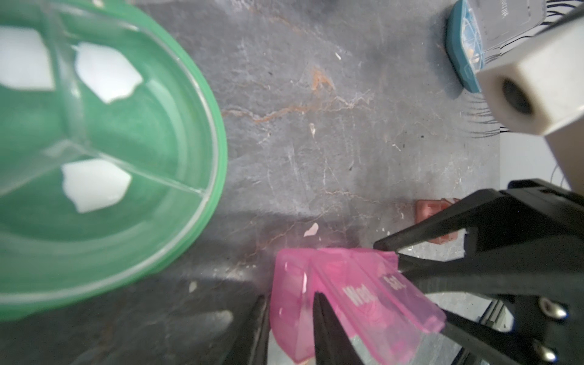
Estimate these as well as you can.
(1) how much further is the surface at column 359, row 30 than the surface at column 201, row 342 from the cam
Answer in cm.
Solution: about 6.3 cm
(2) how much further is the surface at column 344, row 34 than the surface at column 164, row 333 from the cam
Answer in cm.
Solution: about 6.0 cm
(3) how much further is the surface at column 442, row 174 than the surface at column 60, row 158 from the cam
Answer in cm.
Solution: about 19.9 cm
